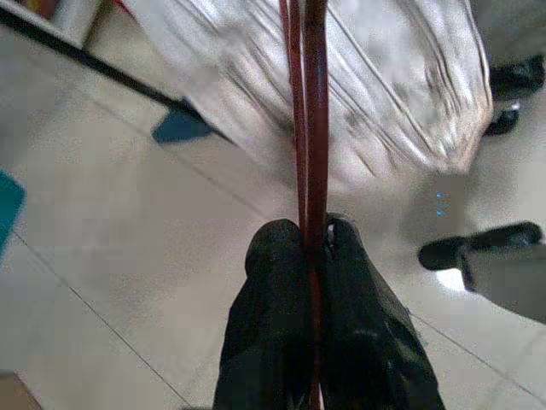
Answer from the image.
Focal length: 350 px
As far as I can tell, the spot at pixel (269, 226) is 8.8 cm from the camera.
The spot at pixel (208, 189) and the spot at pixel (287, 261) differ in depth, and the closer of them is the spot at pixel (287, 261).
The distance separating the spot at pixel (208, 189) and the spot at pixel (375, 286) is roughly 87.8 cm.
Of the spot at pixel (341, 225) and the spot at pixel (113, 371), the camera is closer to the spot at pixel (341, 225).
In this image, the depth of the spot at pixel (313, 295) is roughly 7.3 cm.
